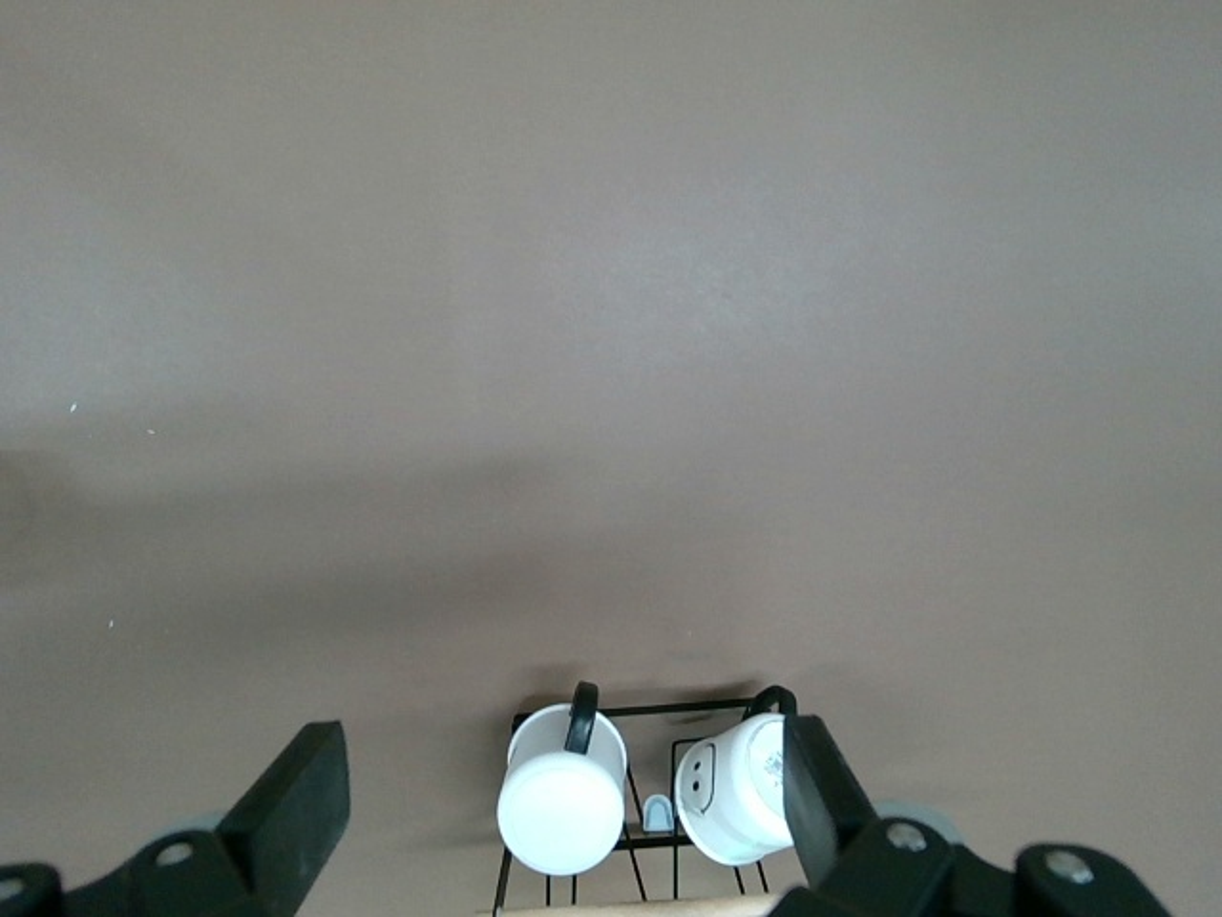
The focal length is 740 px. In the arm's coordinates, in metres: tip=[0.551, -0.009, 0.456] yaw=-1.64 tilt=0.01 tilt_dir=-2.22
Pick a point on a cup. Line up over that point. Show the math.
Cup: pixel (562, 791)
Where the gripper would land: (593, 469)
Gap right in the picture: about -0.022 m
Gap up in the picture: about -0.198 m
Picture right, in the arm's axes = (cos(yaw), sin(yaw)) = (cos(-1.64), sin(-1.64)) = (-0.069, -0.998)
Picture up, in the arm's axes = (-sin(yaw), cos(yaw)) = (0.998, -0.069)
Move = gap right * picture right + gap up * picture up = -0.022 * (-0.069, -0.998) + (-0.198) * (0.998, -0.069) = (-0.196, 0.036) m
Goal = tip + move = (0.551, -0.009) + (-0.196, 0.036) = (0.355, 0.027) m
Distance to move = sqrt((-0.196)^2 + 0.036^2) = 0.199 m
Already lined up (within 0.02 m)? 0.199 >= 0.02, so no
